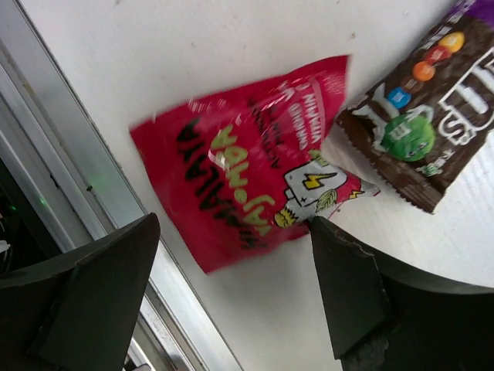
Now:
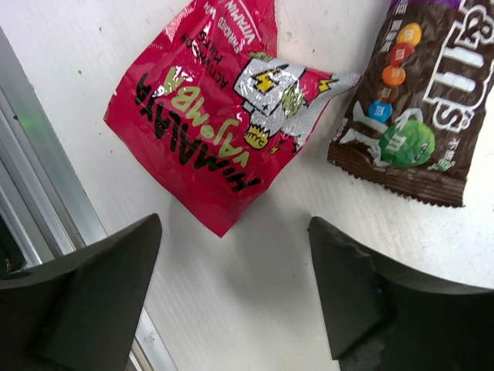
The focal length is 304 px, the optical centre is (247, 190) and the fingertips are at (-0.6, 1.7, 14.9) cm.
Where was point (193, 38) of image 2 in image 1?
[259, 107]
